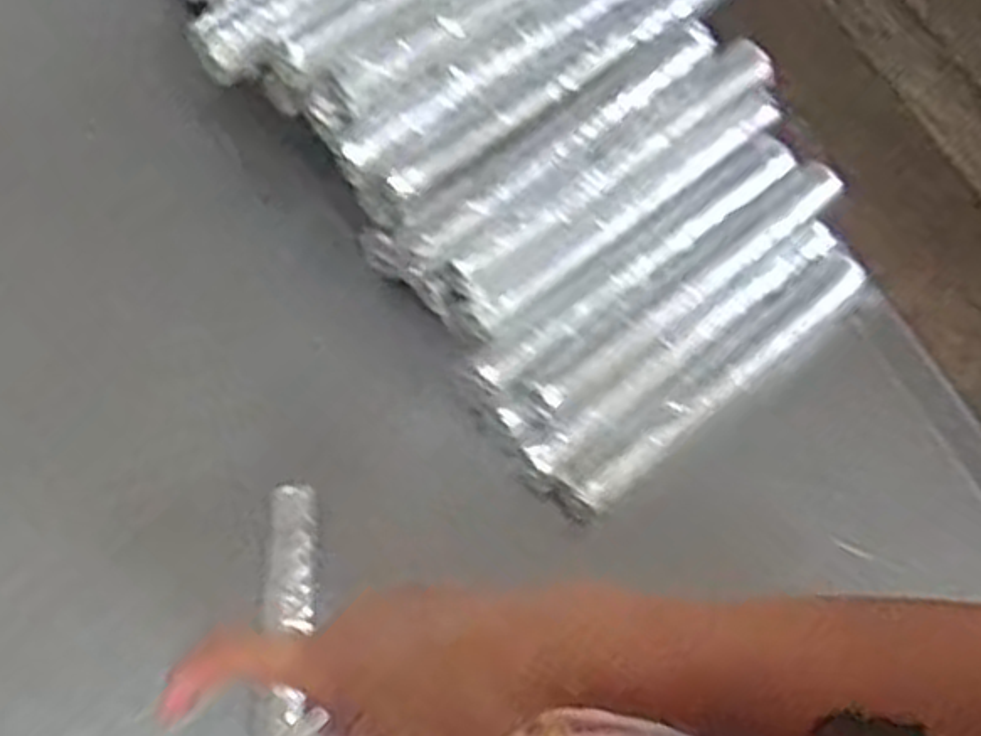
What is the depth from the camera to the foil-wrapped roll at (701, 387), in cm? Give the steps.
Opposite edges: (564, 507), (858, 264)
True size across the line of sight ~ 20.5 cm
Size in pixels = sqrt((858 - 564)**2 + (507 - 264)**2) = 381 px
Focal length ~ 1200 px
Distance from the camera = focal length * true size / size in pixels = 1200 * 20.5 / 381 = 64.6 cm
